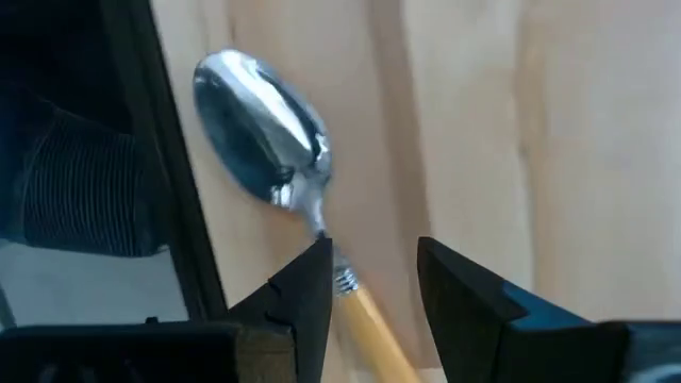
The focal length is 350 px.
Quick one: lateral offset from the jaws to the spoon at pixel x=279, y=171?
A. 4cm right B. 4cm left
B
How far ahead of your fingertips is the spoon at pixel x=279, y=171, counting only the way the gripper faces?
3cm
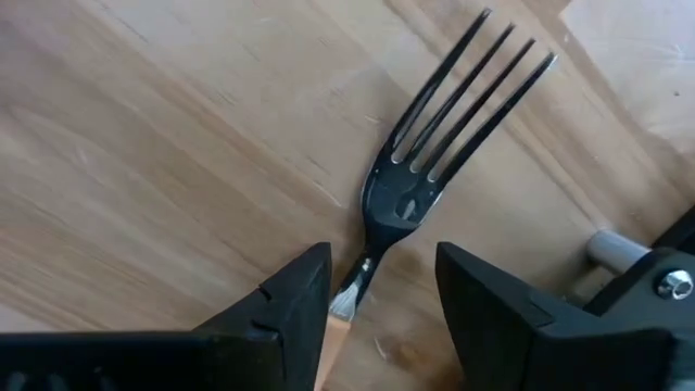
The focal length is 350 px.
Quick one: lateral offset from the jaws to the fork at pixel x=429, y=174?
1cm right
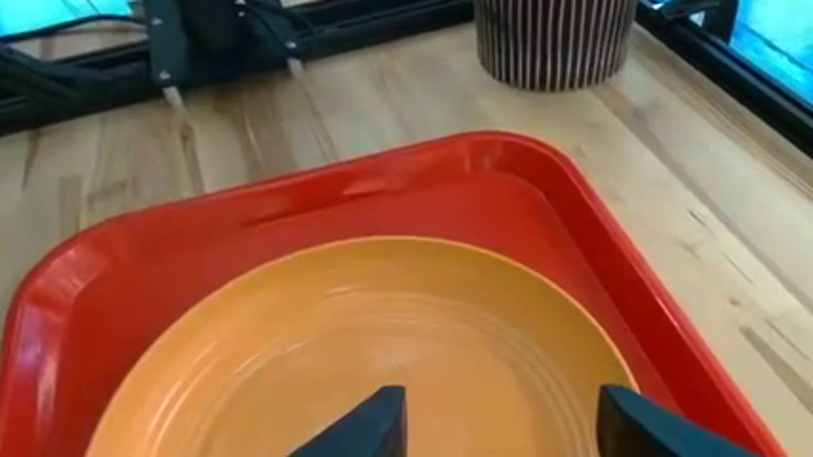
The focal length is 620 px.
Quick one: lateral offset from the jaws to the tray at pixel x=42, y=303?
A. 24cm left B. 24cm right
A
